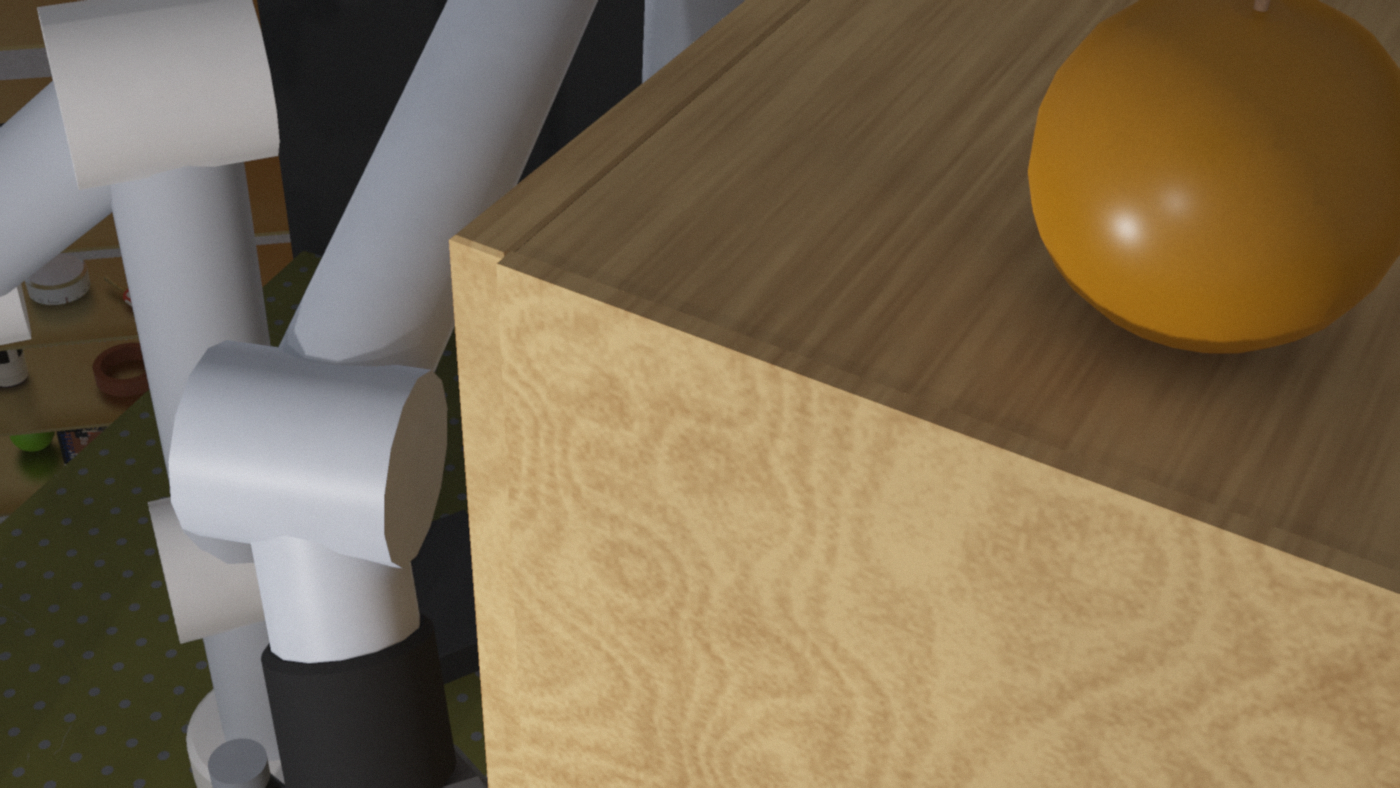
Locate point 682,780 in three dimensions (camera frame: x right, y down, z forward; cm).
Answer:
(-0.4, 9.3, 42.7)

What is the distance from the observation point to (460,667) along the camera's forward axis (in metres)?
1.15

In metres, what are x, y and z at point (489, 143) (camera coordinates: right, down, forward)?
(-0.081, -0.096, 0.684)

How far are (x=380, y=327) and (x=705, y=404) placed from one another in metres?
0.31

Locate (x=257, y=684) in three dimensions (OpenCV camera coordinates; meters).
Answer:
(-0.252, 0.165, 1.014)

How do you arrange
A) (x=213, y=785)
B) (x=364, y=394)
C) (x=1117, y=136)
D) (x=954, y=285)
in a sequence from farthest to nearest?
1. (x=213, y=785)
2. (x=364, y=394)
3. (x=954, y=285)
4. (x=1117, y=136)

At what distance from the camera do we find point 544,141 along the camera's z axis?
135.0 centimetres

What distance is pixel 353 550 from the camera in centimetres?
62.5

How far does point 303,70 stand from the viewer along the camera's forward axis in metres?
1.41

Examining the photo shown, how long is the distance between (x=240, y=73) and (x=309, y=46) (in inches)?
26.04

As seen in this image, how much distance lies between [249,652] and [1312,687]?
777 millimetres

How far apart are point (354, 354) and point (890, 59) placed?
272 mm

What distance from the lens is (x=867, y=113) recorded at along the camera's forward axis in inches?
16.26

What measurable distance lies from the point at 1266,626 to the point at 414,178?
1.407ft

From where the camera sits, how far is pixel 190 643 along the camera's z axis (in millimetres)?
1173

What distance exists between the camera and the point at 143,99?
74.3 centimetres

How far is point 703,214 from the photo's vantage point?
378 millimetres

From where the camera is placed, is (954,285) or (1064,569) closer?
(1064,569)

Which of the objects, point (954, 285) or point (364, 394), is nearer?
point (954, 285)

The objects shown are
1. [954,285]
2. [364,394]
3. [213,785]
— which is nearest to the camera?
[954,285]

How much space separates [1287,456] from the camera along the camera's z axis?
0.32m

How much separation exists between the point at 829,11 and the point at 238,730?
0.72 m

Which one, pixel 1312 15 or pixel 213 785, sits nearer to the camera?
pixel 1312 15
